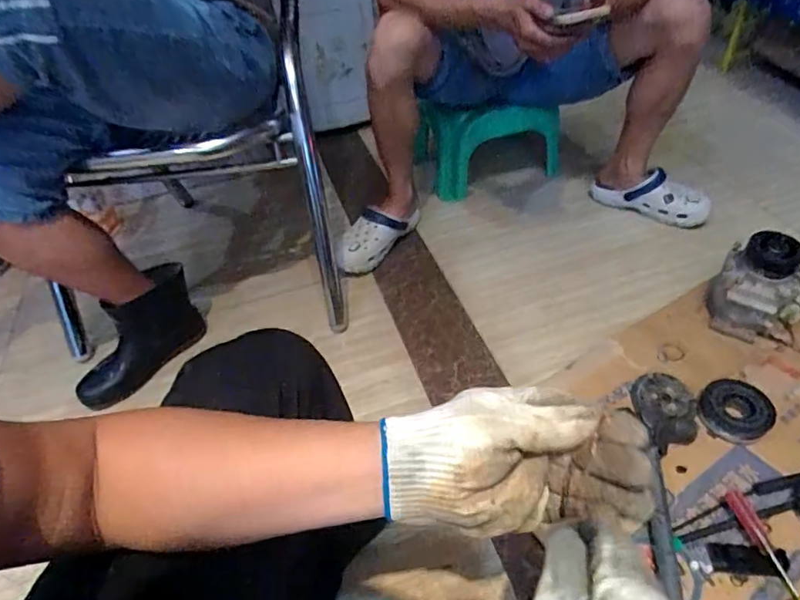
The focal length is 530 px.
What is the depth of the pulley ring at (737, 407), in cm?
85.8
